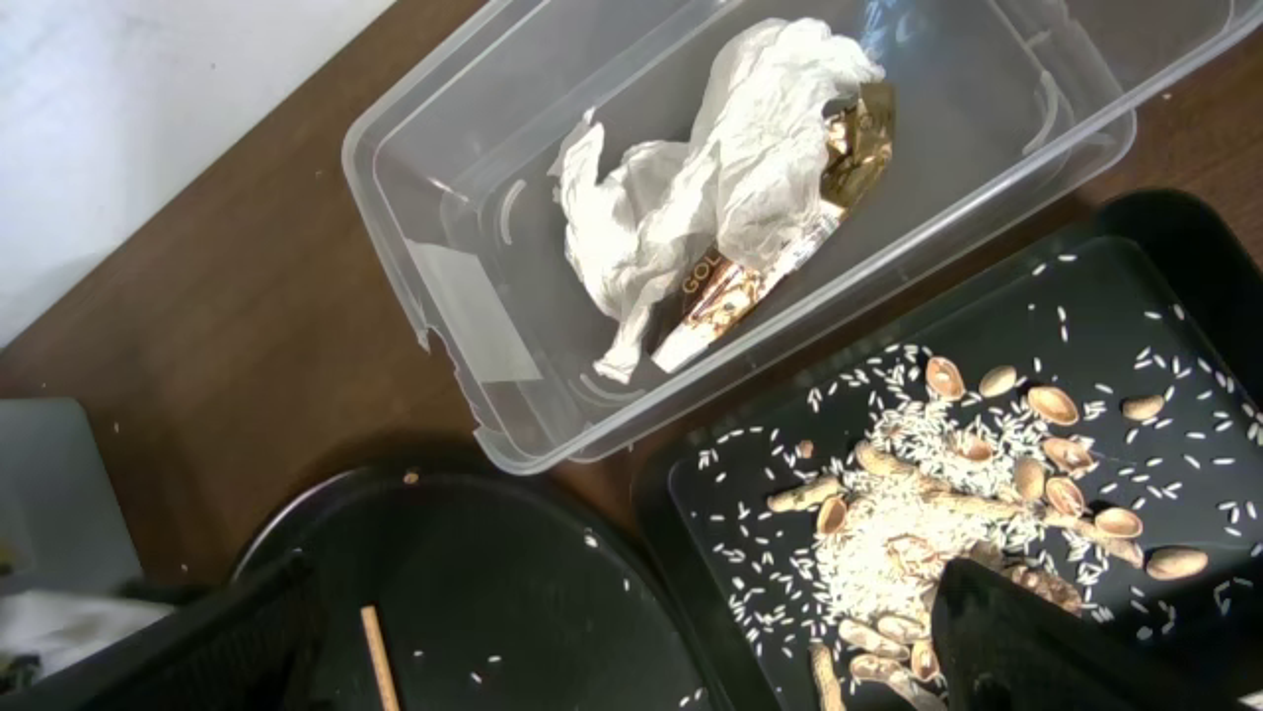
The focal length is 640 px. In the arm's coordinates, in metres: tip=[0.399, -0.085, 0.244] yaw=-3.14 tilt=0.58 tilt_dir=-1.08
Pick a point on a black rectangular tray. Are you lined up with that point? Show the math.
Black rectangular tray: pixel (1151, 259)
Going straight down, the gripper lands at: (770, 458)
Error right in the picture ≈ 0.168 m
Error up in the picture ≈ 0.093 m
Picture right, in the arm's axes = (cos(yaw), sin(yaw)) = (cos(-3.14), sin(-3.14)) = (-1.000, -0.002)
Picture up, in the arm's axes = (-sin(yaw), cos(yaw)) = (0.002, -1.000)
Move = error right × picture right + error up × picture up = 0.168 × (-1.000, -0.002) + 0.093 × (0.002, -1.000) = (-0.168, -0.093) m
Goal = tip + move = (0.399, -0.085) + (-0.168, -0.093) = (0.231, -0.178) m
Distance to move = √((-0.168)² + (-0.093)²) = 0.192 m
Lined up (within 0.02 m)? 0.192 ≥ 0.02, so no
